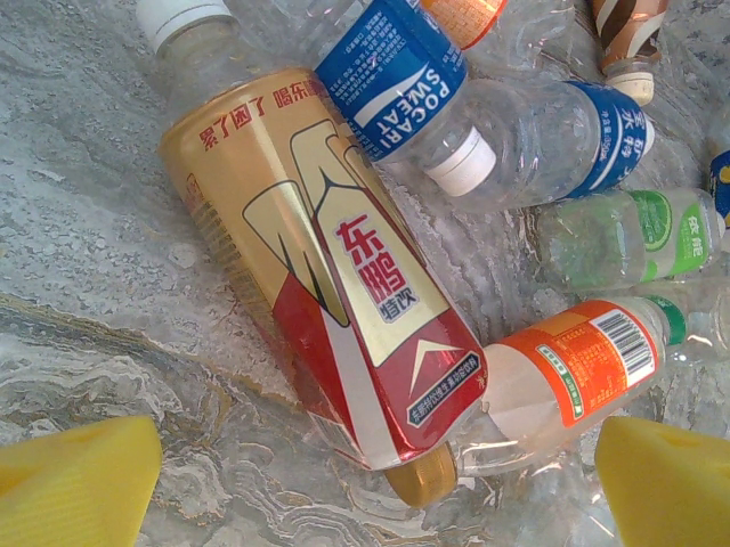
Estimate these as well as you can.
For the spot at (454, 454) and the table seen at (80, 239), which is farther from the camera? spot at (454, 454)
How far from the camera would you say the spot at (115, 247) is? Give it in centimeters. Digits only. 16.9
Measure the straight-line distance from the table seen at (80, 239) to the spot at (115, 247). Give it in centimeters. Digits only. 1.2
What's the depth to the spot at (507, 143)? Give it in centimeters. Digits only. 20.4
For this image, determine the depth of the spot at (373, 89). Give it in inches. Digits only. 6.8
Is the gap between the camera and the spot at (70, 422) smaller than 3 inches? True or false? false
